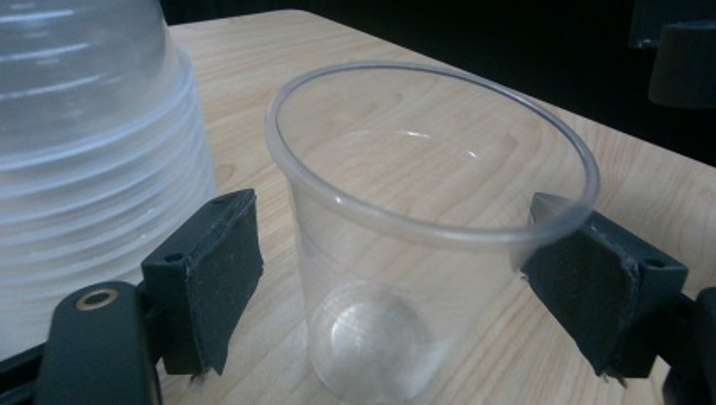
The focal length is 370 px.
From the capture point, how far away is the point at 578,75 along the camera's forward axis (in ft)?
2.09

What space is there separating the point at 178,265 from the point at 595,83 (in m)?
0.73

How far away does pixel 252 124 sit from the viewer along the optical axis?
0.832ft

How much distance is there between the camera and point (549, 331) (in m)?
0.15

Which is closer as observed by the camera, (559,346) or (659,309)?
(659,309)

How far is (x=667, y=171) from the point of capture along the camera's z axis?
269 mm

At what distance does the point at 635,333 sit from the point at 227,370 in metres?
0.12

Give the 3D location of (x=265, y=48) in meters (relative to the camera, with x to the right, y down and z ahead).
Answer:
(-0.093, -0.157, 0.370)

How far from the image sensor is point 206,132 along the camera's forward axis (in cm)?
24.1

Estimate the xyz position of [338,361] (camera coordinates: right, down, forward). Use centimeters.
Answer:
(-0.6, 4.8, 11.0)

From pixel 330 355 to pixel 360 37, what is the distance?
0.40 m

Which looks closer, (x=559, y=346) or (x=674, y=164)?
(x=559, y=346)

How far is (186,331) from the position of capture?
70mm

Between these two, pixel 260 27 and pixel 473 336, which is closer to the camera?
pixel 473 336

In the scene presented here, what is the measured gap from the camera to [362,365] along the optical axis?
0.365ft

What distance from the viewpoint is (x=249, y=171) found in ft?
0.70

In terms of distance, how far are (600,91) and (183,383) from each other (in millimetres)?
722
